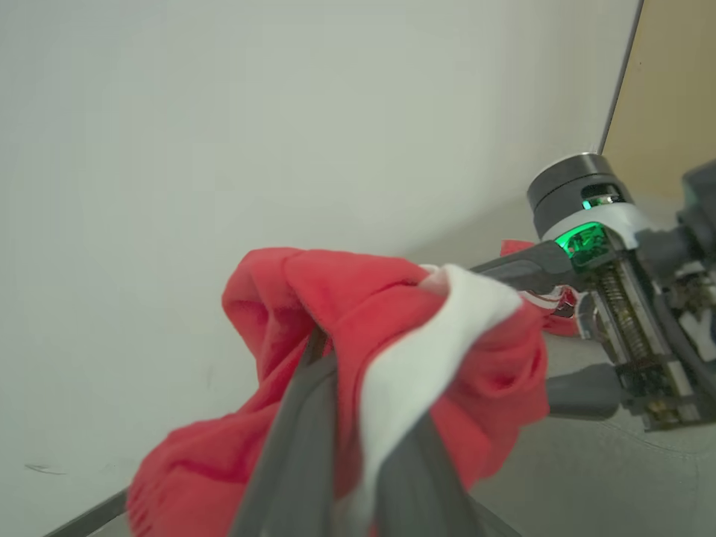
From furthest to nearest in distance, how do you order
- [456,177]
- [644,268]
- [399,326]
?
[456,177]
[644,268]
[399,326]

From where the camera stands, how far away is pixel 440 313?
8.5 cm

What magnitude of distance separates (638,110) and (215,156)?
1.37m

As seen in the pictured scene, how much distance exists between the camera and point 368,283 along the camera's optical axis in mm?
92

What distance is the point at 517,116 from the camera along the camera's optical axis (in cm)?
101.6

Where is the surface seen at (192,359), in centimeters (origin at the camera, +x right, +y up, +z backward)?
(-25.9, -14.3, -57.4)

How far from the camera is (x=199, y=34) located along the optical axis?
0.41m

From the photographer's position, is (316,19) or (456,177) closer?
(316,19)

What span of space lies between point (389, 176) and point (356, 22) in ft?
0.92

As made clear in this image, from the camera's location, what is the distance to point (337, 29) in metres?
0.53

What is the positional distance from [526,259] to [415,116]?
639mm

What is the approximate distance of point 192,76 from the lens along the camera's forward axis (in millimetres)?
427

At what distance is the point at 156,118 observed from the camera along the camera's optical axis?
0.42 m

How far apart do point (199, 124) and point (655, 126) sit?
138.3 centimetres

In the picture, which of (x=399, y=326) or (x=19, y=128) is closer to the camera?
(x=399, y=326)

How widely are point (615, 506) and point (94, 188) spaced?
0.65m

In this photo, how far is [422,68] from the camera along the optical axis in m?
0.69

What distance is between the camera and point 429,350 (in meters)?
0.08

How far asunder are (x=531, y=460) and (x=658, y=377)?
1.055ft

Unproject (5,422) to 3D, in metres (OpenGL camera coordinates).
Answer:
(-0.423, -0.186, -0.417)

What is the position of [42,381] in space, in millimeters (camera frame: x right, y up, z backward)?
(-386, -139, -432)

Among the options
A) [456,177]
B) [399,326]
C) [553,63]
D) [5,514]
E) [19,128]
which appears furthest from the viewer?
[553,63]

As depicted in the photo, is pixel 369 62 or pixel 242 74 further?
pixel 369 62
